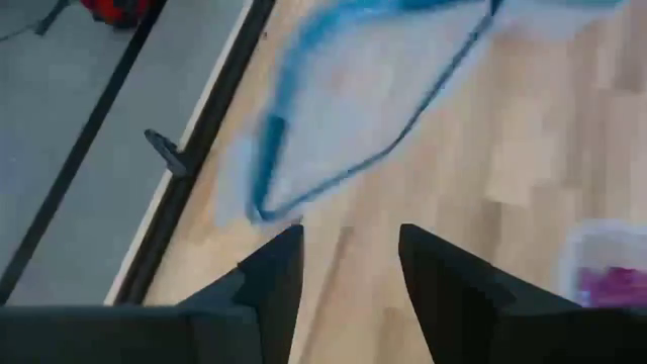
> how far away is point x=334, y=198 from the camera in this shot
It's roughly 39.3 centimetres from the lens.
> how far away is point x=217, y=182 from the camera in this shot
It's roughly 42.6 centimetres from the lens.
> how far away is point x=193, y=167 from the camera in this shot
It's roughly 43.5 centimetres from the lens.
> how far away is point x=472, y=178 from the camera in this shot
It's roughly 37.7 centimetres from the lens.
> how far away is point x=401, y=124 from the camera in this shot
It's roughly 41.9 centimetres from the lens.
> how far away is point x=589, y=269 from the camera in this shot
It's roughly 32.1 centimetres from the lens.
